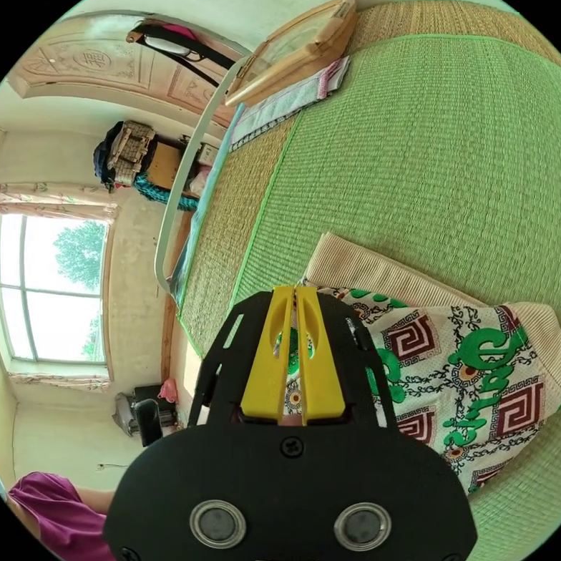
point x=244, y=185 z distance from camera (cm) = 43
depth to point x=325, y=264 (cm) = 23
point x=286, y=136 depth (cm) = 34
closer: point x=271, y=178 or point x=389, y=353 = point x=389, y=353
